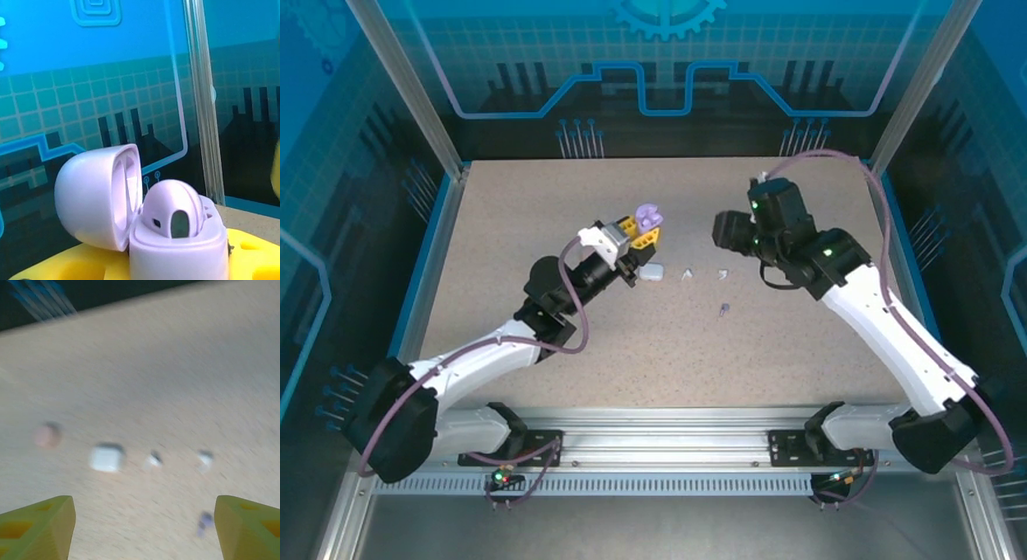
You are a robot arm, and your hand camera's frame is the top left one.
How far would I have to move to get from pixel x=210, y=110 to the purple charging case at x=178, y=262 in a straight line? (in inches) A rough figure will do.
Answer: About 32 in.
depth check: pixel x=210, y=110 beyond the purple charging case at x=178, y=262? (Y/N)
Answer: Y.
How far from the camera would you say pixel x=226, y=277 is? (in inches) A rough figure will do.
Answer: About 2 in.
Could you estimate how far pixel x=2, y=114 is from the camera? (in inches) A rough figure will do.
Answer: About 22 in.
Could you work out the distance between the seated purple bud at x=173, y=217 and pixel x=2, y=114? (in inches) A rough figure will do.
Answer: About 21 in.
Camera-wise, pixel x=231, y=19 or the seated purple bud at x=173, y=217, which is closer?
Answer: The seated purple bud at x=173, y=217.
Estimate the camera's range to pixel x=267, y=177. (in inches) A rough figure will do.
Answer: About 31 in.
